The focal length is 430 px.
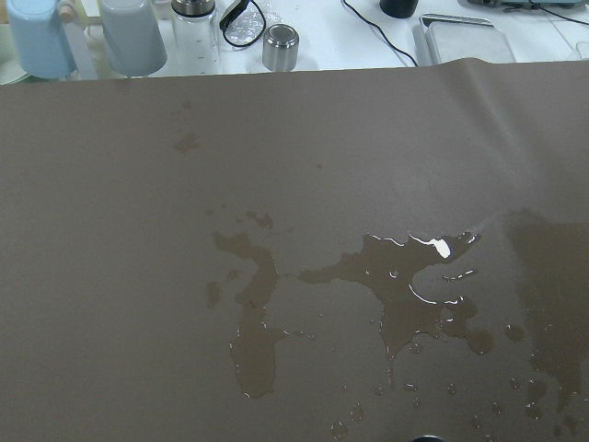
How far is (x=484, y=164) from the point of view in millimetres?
469

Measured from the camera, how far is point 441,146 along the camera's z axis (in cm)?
47.3

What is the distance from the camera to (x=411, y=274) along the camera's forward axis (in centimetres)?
37.7

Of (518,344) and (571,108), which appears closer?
(518,344)

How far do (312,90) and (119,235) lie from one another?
0.268 m

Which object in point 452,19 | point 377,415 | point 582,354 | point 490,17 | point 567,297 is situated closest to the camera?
point 377,415

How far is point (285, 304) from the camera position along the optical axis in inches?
13.50

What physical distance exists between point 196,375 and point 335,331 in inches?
4.30

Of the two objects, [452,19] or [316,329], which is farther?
[452,19]

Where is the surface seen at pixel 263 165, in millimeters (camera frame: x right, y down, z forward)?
(-31, -57, 418)

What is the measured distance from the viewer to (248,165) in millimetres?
415

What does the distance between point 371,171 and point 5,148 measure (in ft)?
1.118

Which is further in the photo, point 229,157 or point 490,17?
point 490,17

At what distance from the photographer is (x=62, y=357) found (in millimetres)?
295

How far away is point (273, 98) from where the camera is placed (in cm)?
47.2

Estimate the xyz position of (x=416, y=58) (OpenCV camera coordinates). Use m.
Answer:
(0.208, -0.283, 0.733)

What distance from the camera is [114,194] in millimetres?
373

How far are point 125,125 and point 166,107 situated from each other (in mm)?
46

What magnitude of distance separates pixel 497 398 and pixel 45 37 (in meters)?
0.583

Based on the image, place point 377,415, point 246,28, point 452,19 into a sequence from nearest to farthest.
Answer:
point 377,415 → point 246,28 → point 452,19

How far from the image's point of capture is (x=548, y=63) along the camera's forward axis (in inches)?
23.71

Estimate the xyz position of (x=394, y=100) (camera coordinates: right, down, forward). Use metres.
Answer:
(0.117, -0.144, 0.503)

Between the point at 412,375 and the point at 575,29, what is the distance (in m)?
0.913
